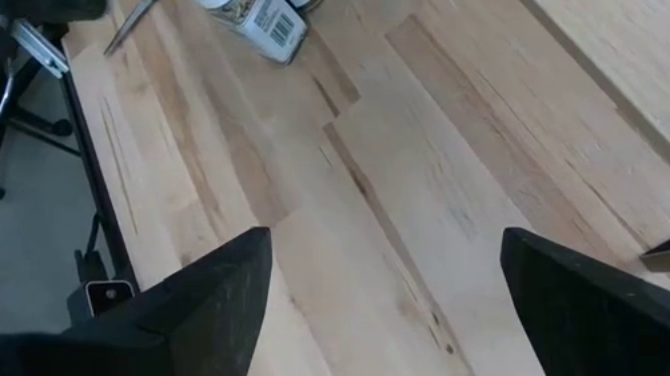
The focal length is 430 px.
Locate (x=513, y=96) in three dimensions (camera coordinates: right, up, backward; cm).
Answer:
(12.9, 6.6, -30.5)

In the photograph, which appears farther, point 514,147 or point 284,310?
point 284,310

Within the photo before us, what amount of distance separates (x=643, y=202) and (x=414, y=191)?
146 mm

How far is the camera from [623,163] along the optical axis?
0.882 feet

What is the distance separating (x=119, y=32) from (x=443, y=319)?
0.467m

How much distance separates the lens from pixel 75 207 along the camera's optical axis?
1.561 m

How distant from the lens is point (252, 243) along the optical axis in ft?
0.311

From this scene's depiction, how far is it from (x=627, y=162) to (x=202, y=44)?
1.285 ft

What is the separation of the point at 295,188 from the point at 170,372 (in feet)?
1.004

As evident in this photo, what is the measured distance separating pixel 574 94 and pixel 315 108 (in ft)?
0.655

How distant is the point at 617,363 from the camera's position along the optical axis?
2.64 inches

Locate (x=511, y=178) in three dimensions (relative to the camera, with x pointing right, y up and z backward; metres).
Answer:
(0.123, 0.007, -0.296)

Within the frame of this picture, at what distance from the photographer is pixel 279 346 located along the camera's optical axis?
0.343 m

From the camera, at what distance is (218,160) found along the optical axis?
0.405m

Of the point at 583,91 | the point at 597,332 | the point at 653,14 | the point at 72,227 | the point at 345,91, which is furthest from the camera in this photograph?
the point at 72,227

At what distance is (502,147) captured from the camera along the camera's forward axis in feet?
0.990

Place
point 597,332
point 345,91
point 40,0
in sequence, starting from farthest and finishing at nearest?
point 345,91, point 40,0, point 597,332

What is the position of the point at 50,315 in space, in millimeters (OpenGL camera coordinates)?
(-968, -432, -1503)

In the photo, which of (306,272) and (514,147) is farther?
(306,272)

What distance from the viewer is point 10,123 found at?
170.3 cm

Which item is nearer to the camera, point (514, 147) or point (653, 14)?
point (653, 14)

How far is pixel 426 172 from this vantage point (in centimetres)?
32.1

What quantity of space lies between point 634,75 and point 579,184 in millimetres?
146
